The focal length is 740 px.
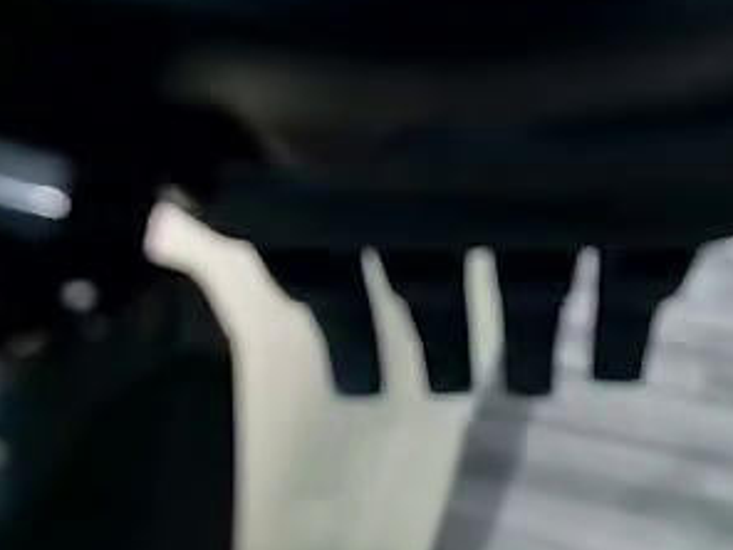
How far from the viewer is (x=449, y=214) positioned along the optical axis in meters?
0.08

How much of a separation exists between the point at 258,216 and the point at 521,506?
57.8 cm

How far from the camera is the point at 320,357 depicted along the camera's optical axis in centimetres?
39.5

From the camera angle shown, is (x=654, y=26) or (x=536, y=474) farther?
(x=536, y=474)

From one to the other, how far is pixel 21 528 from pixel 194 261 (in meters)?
0.26

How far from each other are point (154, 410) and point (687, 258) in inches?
2.69

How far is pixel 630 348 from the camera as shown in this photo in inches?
4.47

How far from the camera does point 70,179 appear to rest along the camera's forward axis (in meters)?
0.08

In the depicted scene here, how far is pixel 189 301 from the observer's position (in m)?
0.10

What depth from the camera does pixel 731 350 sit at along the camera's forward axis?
611 mm

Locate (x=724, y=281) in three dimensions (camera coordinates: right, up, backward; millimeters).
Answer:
(327, -1, -648)

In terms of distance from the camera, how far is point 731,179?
0.07m

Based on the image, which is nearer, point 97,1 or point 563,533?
point 97,1

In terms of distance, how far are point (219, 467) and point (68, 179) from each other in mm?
45

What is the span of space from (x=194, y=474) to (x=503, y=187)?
0.06m

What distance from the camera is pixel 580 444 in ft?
2.03

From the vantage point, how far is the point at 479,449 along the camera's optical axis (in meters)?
0.65

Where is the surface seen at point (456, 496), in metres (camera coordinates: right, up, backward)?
(0.077, -0.193, -0.636)

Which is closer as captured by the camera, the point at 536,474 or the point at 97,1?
the point at 97,1

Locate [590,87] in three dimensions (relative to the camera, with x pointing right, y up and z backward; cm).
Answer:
(1.7, 1.4, -5.7)
